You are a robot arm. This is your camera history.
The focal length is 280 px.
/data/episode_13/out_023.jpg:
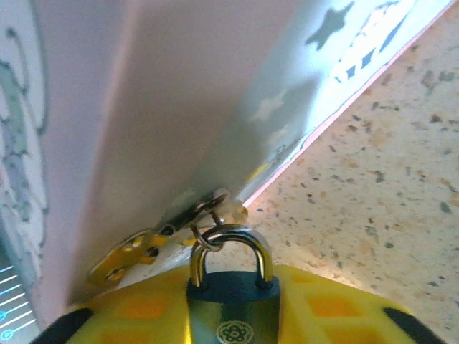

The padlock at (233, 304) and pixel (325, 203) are 4.6 centimetres apart.
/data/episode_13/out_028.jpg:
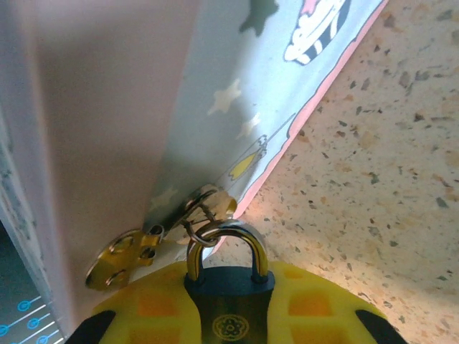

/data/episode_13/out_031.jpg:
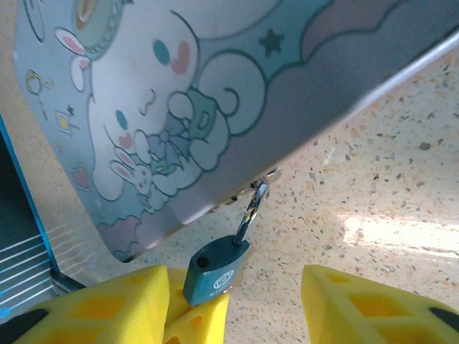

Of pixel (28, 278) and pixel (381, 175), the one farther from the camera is pixel (28, 278).
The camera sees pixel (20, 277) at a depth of 53.3 centimetres.
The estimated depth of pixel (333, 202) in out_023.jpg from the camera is 9.2 centimetres.
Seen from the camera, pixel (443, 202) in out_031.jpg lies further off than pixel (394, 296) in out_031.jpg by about 4.6 centimetres.
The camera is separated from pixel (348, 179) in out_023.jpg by 8.6 centimetres.
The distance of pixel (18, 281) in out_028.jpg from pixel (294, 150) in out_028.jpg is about 60.3 centimetres.
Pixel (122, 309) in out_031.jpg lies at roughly 6.6 centimetres from the camera.
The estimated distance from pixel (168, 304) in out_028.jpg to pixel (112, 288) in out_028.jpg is 2.8 centimetres.
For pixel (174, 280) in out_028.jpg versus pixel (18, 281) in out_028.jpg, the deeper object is pixel (18, 281) in out_028.jpg.
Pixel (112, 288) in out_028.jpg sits 8.5 centimetres from the camera.
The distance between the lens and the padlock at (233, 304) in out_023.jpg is 6.7 centimetres.
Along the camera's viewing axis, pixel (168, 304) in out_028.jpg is 6.8 centimetres out.
